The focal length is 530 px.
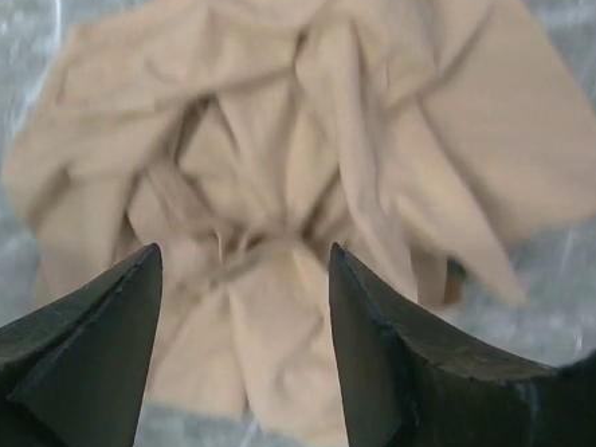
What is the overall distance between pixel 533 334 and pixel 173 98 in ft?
0.917

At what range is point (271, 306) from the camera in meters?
0.320

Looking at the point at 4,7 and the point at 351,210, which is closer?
the point at 351,210

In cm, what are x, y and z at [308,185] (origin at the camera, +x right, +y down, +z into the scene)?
(0.6, -2.5, 35.5)

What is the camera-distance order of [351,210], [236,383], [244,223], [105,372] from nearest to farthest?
[105,372] → [351,210] → [236,383] → [244,223]

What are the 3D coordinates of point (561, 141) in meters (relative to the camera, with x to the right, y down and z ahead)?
(0.163, -0.051, 0.335)

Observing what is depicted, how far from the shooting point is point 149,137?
330 mm

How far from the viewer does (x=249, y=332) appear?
31.6cm

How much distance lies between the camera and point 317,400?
332mm

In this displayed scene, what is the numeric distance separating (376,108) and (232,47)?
0.104 metres

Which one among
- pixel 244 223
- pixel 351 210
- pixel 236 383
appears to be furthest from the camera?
pixel 244 223

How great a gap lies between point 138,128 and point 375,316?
0.273 metres

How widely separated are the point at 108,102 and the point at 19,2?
0.108 meters

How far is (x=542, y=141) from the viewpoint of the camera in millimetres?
336

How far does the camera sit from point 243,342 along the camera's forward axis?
12.45 inches

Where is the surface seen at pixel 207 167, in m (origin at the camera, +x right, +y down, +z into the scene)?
(-0.063, -0.039, 0.364)

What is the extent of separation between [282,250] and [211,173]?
8.2cm

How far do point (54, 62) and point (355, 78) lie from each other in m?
0.219

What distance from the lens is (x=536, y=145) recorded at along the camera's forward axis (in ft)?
1.105

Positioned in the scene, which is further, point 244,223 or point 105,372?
point 244,223

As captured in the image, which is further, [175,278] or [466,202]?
[175,278]

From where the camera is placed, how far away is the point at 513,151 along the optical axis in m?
0.339

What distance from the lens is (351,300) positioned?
0.360 ft
